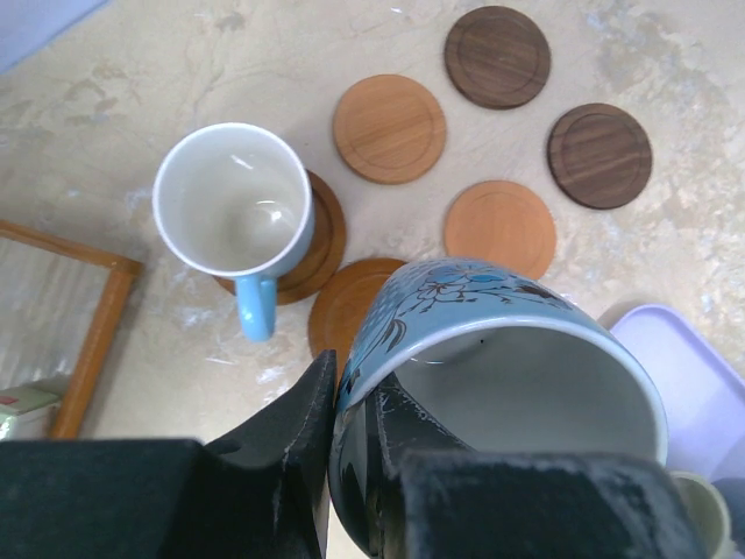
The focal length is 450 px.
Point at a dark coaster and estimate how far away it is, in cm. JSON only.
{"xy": [598, 146], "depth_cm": 37.1}
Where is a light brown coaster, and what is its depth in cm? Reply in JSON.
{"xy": [389, 121], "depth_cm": 36.0}
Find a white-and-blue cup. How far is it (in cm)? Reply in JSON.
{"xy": [231, 195], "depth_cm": 30.6}
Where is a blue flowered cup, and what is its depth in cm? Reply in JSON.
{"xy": [518, 373], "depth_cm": 16.9}
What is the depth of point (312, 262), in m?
0.340
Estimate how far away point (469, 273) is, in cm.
12.8
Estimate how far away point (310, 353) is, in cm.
34.2
